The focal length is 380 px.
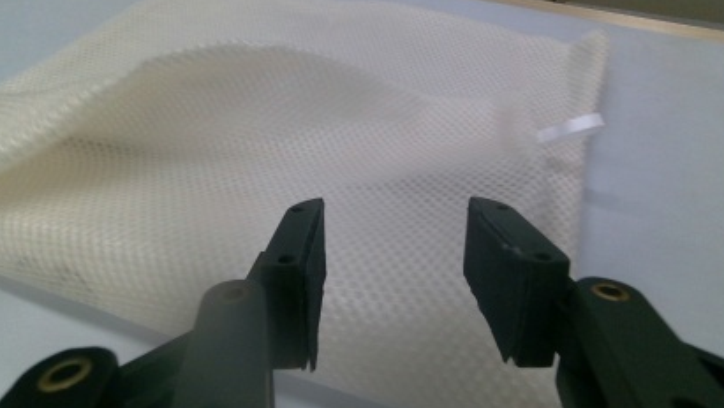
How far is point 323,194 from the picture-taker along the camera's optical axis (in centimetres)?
20.3

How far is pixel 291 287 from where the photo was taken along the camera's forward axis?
2.85 inches

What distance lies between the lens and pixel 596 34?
11.34 inches

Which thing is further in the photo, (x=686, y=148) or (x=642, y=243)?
(x=686, y=148)

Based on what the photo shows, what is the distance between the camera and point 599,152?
21.6 centimetres

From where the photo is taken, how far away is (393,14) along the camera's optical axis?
32.2 centimetres

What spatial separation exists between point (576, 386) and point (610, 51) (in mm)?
291

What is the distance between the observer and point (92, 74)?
0.287 meters

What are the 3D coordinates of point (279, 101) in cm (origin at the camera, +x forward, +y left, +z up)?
(22.9, 4.9, 6.2)

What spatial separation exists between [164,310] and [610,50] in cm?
32.9

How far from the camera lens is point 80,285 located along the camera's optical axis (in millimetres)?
163

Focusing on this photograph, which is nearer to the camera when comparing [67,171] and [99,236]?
[99,236]

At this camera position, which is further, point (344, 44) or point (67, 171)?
point (344, 44)

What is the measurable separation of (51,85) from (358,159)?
24.3 cm

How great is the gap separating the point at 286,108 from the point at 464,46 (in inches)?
5.86

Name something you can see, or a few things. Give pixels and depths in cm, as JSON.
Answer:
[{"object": "white tag", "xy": [568, 129], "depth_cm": 21.9}]

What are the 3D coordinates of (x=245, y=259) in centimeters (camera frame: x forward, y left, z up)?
(16.3, 5.0, -2.4)

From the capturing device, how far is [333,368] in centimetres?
14.1
